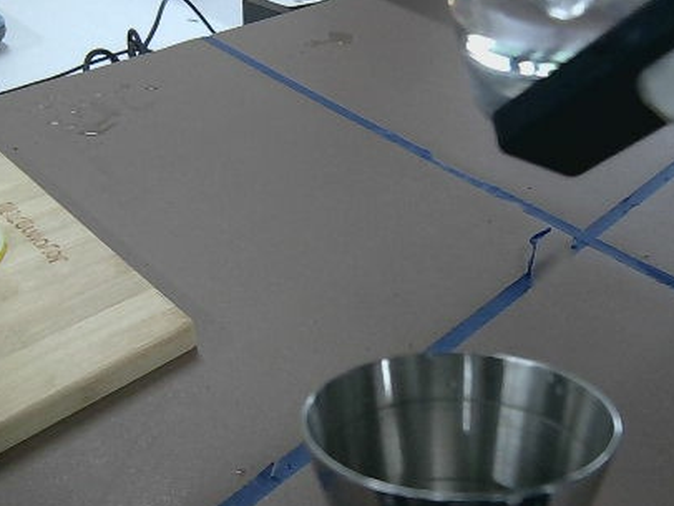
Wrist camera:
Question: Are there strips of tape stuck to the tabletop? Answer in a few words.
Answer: Yes, there are.

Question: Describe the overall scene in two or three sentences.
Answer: A brownish-grey work surface is crossed by strips of blue tape, with a light wooden board on the left and an open, shiny metal cup at the bottom. A black object and something clear and shiny show at the upper right. Dark cables lie on a white surface at the upper left.

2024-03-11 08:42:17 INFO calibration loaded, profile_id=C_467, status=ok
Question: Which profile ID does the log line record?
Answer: The log line records the profile ID C_467.

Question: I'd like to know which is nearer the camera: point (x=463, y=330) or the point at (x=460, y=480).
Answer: The point at (x=460, y=480).

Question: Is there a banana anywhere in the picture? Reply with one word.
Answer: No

